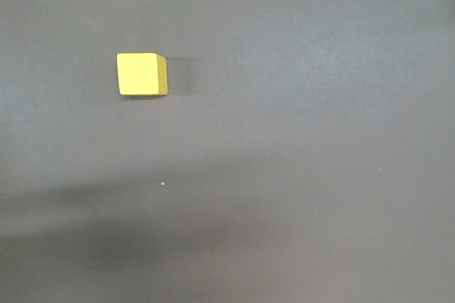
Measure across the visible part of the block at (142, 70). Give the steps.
True span ≈ 5.2 cm
Edges: (142, 52), (142, 95)
Span in pixels = 95 - 52 = 43 px
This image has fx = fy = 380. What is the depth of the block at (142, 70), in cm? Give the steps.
Distance = focal length · true span / span in pixels = 380 · 5.2 / 43 = 46.0 cm
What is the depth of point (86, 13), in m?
0.499
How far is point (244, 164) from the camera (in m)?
0.543
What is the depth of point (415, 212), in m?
0.557
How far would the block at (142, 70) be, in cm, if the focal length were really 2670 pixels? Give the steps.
Distance = focal length · true span / span in pixels = 2670 · 5.2 / 43 = 322.9 cm
